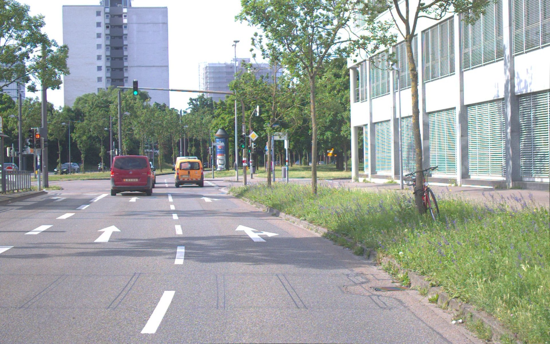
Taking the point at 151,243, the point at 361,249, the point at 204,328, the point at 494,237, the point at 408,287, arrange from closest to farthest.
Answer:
the point at 204,328, the point at 408,287, the point at 494,237, the point at 361,249, the point at 151,243

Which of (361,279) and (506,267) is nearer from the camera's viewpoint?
(506,267)

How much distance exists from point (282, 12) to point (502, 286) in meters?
23.7

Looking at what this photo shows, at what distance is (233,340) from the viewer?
853 centimetres

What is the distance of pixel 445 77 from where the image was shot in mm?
40462

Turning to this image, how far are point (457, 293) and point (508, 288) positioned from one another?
1.58m

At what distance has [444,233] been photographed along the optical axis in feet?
50.2

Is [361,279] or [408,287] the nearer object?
[408,287]

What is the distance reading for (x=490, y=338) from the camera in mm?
8449

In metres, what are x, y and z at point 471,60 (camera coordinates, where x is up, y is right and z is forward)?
(4.04, 7.47, 36.92)

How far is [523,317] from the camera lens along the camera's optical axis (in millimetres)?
8437

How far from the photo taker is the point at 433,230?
50.0 ft

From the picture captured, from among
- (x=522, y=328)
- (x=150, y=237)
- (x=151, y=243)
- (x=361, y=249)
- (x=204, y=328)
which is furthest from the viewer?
(x=150, y=237)

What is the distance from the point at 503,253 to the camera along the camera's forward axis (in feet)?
38.2

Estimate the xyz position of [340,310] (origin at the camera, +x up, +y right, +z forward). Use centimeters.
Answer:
(-150, 72, 1046)

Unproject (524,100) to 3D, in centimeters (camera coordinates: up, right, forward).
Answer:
(216, 809, 3161)

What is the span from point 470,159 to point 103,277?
2587 cm

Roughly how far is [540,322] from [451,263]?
482 cm

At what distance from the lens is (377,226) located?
60.2 feet

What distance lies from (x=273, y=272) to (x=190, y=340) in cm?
538

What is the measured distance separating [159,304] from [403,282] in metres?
3.56

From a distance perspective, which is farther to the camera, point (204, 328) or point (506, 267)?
point (506, 267)

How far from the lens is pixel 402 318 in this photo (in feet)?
32.1
